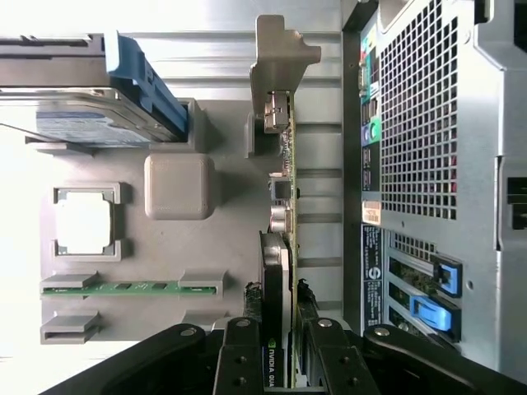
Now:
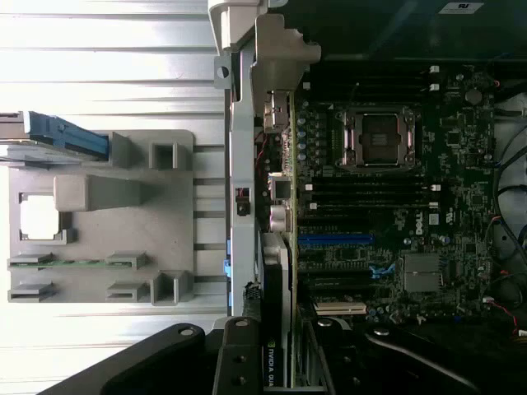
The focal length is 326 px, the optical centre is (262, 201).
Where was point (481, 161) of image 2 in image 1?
out of view
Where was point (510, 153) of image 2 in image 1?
out of view
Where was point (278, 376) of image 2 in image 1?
moved
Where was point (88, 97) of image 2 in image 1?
hidden
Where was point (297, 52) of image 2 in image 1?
moved
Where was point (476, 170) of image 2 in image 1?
out of view
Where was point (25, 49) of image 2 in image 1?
out of view
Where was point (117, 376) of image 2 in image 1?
on the gripper
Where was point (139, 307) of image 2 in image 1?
hidden
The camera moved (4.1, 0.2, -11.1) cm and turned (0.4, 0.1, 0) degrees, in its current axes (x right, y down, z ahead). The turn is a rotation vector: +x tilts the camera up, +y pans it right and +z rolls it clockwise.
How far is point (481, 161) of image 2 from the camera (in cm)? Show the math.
In image 1: out of view, so can't triangulate
Depth by eye: about 38.6 cm
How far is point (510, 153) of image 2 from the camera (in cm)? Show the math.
In image 1: out of view, so can't triangulate
Depth by eye: about 38.9 cm
